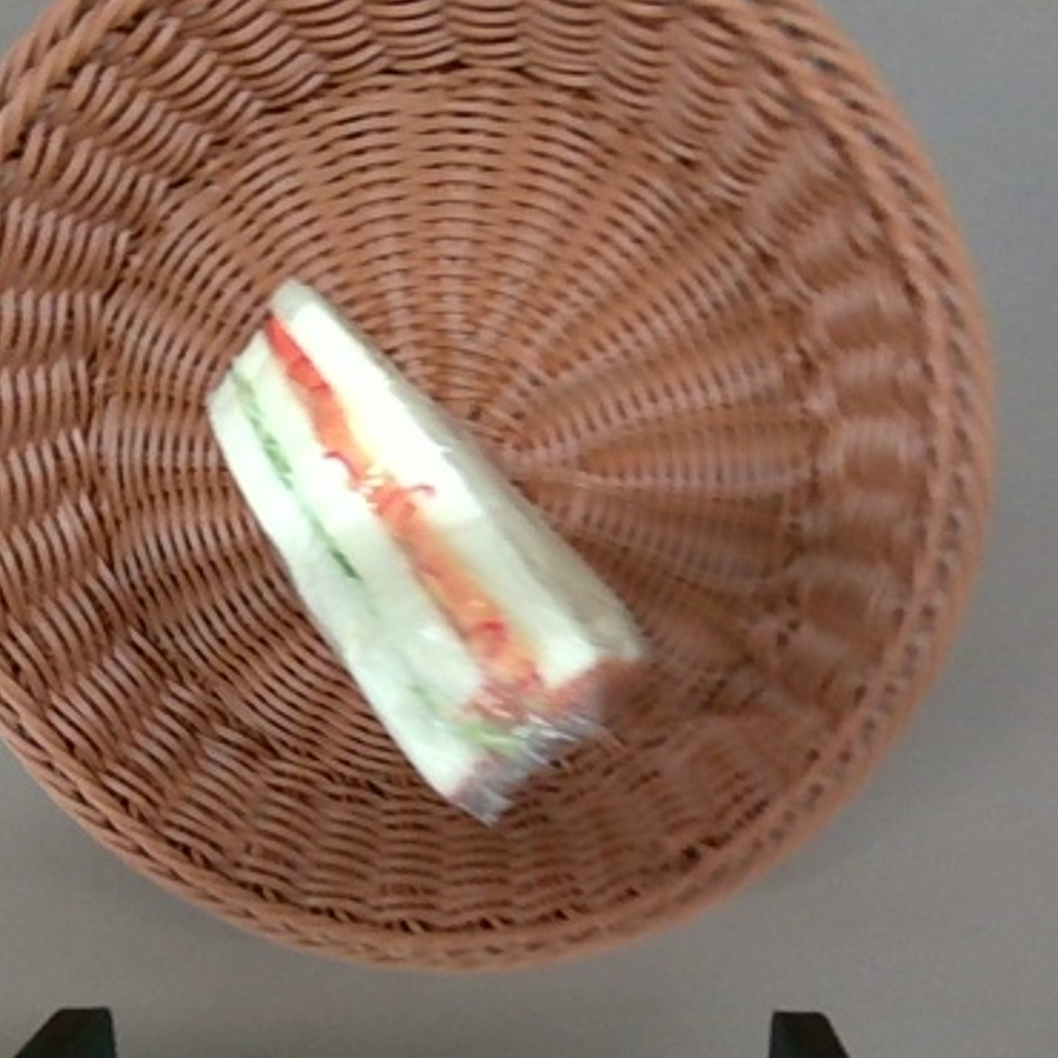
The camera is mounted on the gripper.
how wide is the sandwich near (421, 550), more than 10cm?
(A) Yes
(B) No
(B) No
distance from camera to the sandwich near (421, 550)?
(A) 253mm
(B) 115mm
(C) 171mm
(A) 253mm
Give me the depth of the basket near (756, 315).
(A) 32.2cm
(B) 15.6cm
(A) 32.2cm
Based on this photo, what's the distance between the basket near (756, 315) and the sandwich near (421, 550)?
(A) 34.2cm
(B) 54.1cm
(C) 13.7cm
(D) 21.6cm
(C) 13.7cm
